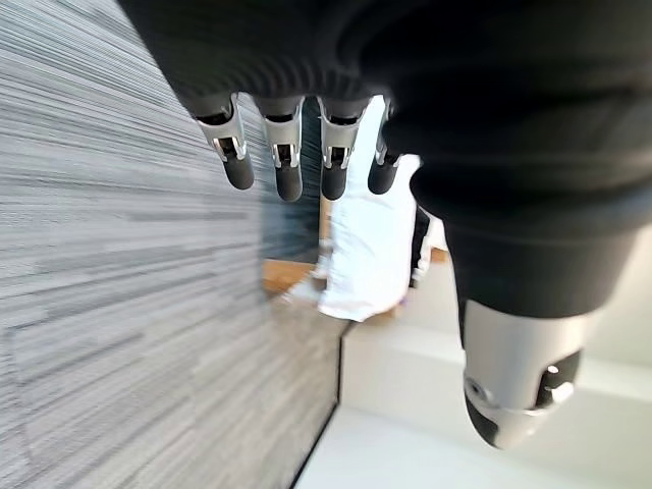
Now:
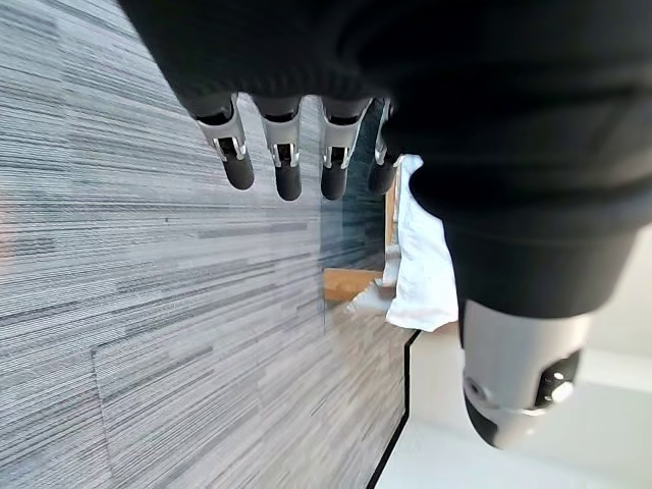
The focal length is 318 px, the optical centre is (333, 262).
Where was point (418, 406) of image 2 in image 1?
[348, 395]
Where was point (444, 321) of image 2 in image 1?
[370, 312]
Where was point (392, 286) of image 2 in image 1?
[324, 278]
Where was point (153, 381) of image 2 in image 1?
[77, 367]
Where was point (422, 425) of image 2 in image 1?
[351, 412]
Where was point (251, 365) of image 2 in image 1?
[183, 352]
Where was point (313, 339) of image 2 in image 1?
[249, 328]
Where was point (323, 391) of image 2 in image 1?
[258, 379]
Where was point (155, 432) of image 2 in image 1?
[77, 419]
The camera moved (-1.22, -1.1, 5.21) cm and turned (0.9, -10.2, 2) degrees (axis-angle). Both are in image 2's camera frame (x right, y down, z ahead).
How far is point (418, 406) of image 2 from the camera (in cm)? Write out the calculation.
Match in image 1: (348, 395)
Lens distortion: small
Corrected for the turn = (348, 395) rotated by (-0.9, 10.2, -2) degrees = (411, 403)
Disparity in x = 411 - 418 = -7 px, too small to triangulate
Depth by eye ~ 204.9 cm
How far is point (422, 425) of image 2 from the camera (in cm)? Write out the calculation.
Match in image 1: (351, 412)
Lens distortion: small
Corrected for the turn = (351, 412) rotated by (-0.9, 10.2, -2) degrees = (415, 421)
Disparity in x = 415 - 422 = -7 px, too small to triangulate
Depth by eye ~ 202.8 cm
